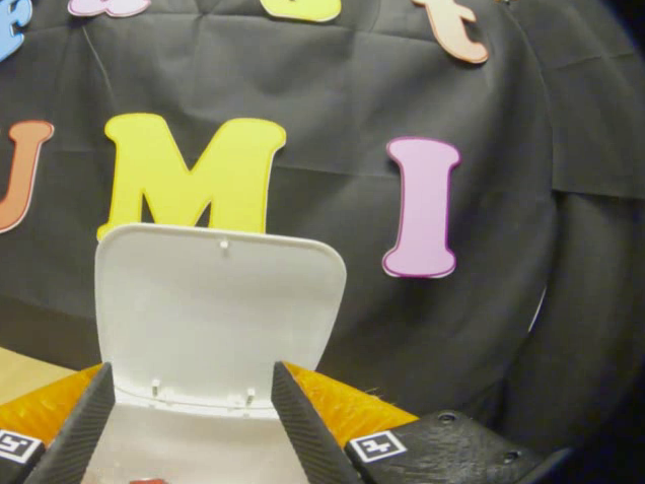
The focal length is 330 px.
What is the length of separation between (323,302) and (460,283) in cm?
53.6

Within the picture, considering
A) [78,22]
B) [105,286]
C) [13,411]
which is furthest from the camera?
[78,22]

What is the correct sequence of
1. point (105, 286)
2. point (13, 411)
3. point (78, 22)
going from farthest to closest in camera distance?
point (78, 22)
point (105, 286)
point (13, 411)

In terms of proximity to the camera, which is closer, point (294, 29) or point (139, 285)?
point (139, 285)

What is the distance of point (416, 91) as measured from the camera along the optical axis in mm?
607

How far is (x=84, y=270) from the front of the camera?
0.514 meters

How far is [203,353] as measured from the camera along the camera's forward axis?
0.777ft

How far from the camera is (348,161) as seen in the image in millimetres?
597

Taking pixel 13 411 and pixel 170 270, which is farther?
pixel 170 270

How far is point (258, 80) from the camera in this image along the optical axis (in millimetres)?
552

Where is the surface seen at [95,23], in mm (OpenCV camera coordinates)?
(-454, -588, 442)

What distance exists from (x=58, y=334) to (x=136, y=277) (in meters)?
0.568

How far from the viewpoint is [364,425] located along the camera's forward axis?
0.323ft

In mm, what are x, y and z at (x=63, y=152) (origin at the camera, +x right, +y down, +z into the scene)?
(-509, -212, 474)

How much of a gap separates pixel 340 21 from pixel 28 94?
74.6 centimetres

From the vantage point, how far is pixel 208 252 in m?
0.214

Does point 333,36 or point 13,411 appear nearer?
point 13,411

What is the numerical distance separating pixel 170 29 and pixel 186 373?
0.720 m

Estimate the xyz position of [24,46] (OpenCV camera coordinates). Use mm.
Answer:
(-656, -568, 386)

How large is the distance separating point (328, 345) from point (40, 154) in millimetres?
769

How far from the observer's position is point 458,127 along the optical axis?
24.26 inches

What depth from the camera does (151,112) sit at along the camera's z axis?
20.01 inches

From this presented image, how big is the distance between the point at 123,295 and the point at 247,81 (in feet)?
1.732
